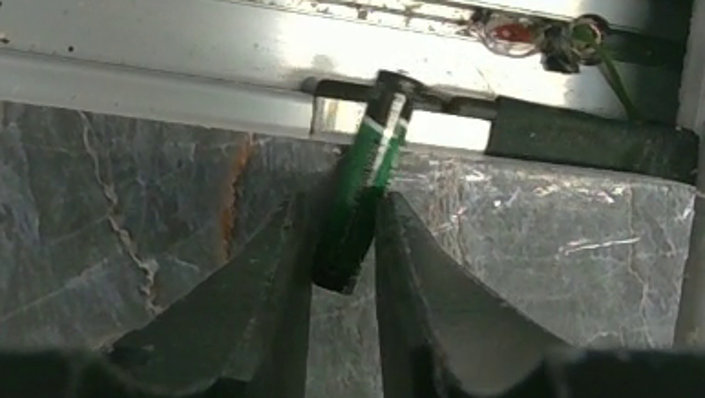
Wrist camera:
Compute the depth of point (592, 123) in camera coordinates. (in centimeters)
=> 18.2 cm
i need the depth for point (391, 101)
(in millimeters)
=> 146 mm
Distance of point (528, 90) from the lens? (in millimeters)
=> 209 mm
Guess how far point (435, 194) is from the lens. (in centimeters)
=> 16.1 cm
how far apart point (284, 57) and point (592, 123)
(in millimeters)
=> 78 mm
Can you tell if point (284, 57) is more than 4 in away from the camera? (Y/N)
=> Y
